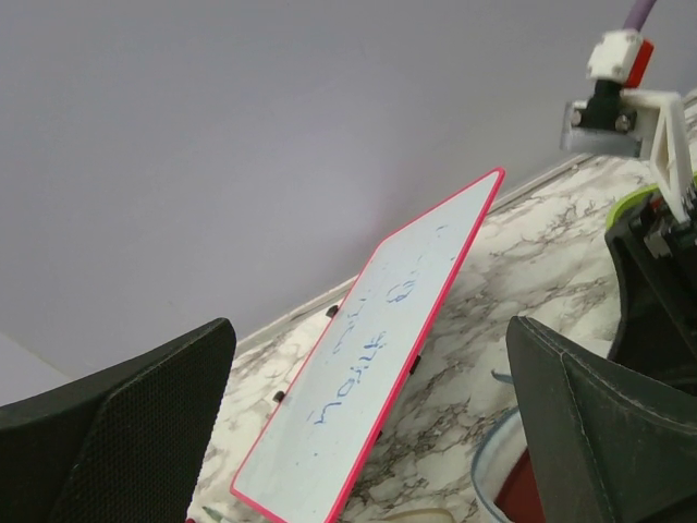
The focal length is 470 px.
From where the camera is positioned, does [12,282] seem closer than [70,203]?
No

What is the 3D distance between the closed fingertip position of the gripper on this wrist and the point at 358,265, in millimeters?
657

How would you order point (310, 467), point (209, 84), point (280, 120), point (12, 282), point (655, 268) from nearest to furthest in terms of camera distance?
point (655, 268) < point (310, 467) < point (209, 84) < point (280, 120) < point (12, 282)

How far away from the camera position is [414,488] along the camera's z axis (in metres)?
0.496

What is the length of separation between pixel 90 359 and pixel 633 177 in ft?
2.939

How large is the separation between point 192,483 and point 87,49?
0.604m

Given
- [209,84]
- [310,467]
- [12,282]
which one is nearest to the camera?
[310,467]

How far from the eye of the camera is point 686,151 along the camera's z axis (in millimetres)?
186

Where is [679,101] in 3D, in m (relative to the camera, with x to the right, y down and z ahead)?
(0.138, -0.067, 0.183)

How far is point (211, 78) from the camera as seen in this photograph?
0.613 meters

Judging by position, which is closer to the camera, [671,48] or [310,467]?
[310,467]

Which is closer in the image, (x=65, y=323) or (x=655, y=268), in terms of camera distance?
(x=655, y=268)

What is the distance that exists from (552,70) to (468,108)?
0.143 metres

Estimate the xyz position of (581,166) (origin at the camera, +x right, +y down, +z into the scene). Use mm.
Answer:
(384, -157, 744)

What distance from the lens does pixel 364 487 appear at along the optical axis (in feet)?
1.721

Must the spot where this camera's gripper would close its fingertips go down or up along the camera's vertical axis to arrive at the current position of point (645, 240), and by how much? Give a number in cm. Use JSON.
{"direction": "up", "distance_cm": 2.9}

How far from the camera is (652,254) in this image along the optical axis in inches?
7.02

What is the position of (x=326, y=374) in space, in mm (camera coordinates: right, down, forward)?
(-24, 131, 554)

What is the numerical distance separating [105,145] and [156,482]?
0.624m

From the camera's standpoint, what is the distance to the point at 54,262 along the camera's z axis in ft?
2.295

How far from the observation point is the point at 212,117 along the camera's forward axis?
2.090 ft

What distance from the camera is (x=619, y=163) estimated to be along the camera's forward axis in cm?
70.4

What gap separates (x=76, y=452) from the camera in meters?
0.077

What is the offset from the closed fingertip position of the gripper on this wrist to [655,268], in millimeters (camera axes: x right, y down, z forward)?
(122, -18, 38)

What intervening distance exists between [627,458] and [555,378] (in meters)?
0.032

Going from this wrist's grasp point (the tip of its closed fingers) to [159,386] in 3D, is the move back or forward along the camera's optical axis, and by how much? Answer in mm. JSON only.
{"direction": "back", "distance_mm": 46}

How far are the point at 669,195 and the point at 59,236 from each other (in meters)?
0.724
